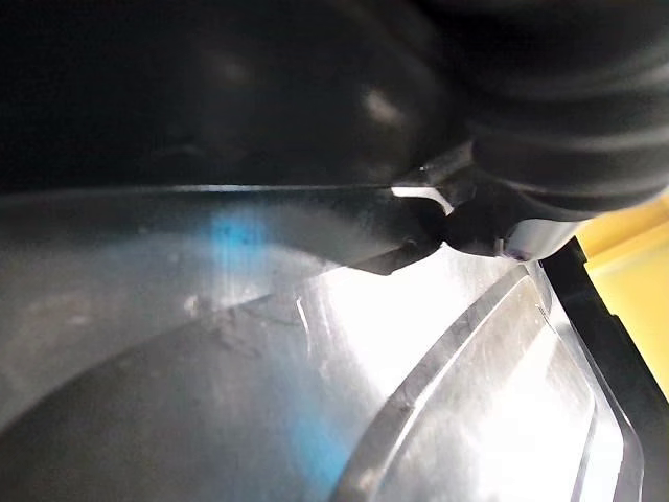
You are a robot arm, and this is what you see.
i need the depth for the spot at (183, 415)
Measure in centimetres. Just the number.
6.3
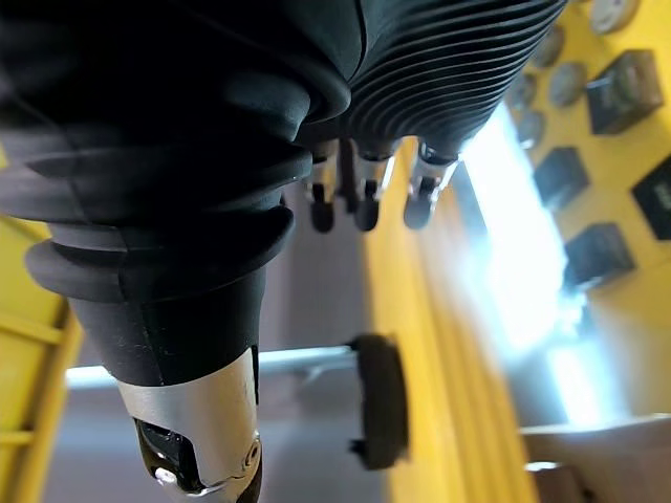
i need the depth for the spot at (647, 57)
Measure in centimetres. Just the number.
47.2
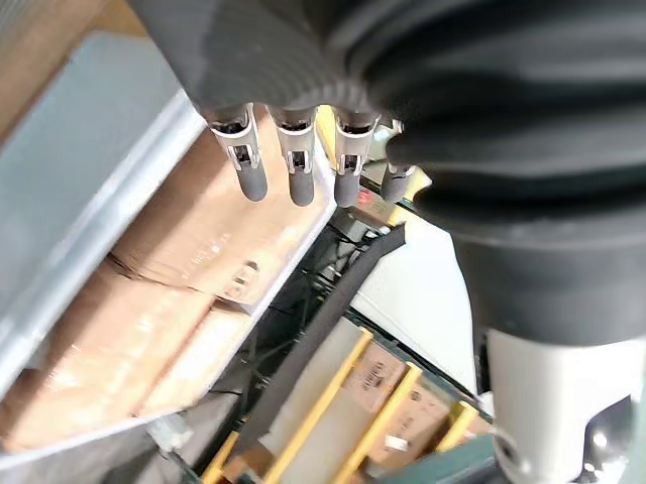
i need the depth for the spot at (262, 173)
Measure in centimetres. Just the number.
16.3
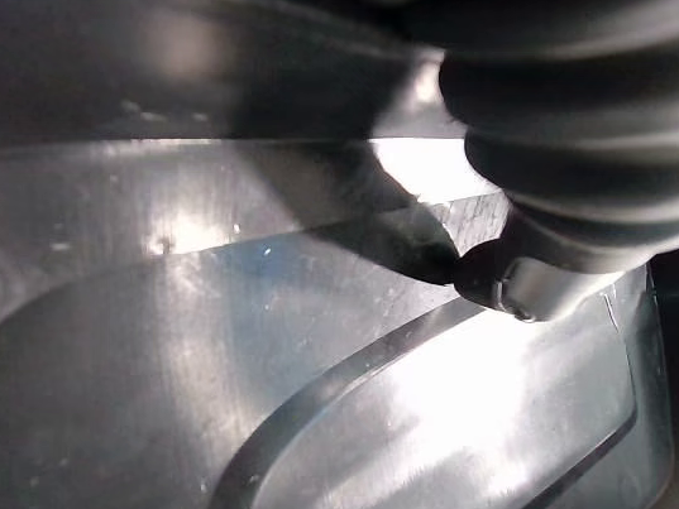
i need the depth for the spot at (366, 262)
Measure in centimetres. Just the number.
9.6
